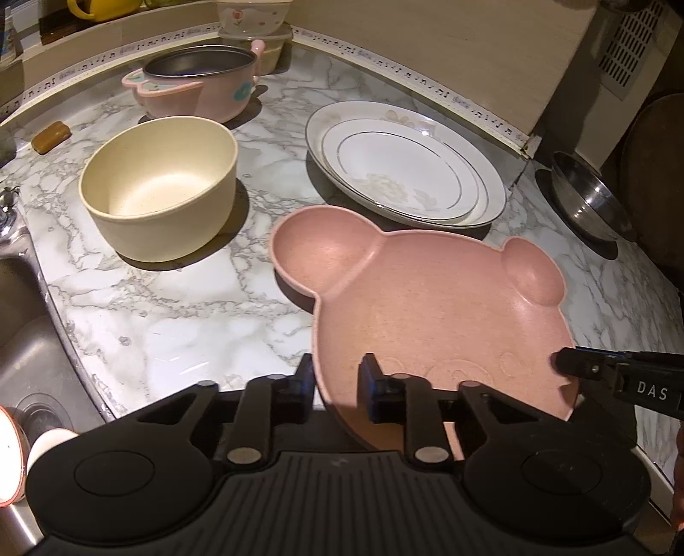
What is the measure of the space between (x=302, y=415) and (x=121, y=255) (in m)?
0.190

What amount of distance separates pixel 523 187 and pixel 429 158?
0.174 meters

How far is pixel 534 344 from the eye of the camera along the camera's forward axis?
8.06 inches

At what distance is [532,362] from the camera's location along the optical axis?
19.7cm

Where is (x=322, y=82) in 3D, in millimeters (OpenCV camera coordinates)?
(-29, -303, 417)

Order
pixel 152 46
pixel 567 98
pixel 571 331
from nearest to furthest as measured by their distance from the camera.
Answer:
pixel 571 331
pixel 152 46
pixel 567 98

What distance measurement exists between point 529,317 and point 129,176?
0.334m

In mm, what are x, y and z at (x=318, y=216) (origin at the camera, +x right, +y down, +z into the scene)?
(-15, -43, 205)

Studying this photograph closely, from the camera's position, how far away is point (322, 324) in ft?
0.558

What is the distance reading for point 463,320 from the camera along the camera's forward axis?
21.2cm

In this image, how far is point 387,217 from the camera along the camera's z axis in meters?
0.238

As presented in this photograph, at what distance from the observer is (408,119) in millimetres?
338

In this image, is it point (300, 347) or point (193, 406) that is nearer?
point (193, 406)

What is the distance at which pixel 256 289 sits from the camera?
20.8 cm

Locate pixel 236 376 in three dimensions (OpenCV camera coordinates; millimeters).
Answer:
(-61, 53, 173)

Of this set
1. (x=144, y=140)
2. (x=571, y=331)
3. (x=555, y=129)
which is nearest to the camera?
(x=144, y=140)

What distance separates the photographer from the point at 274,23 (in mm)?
333

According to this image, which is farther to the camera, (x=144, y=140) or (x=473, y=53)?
(x=473, y=53)

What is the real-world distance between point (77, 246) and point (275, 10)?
380mm

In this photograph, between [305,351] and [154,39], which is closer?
[305,351]

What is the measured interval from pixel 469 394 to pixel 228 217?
212mm

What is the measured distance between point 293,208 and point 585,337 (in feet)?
0.993

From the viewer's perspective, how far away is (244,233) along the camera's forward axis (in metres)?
0.230
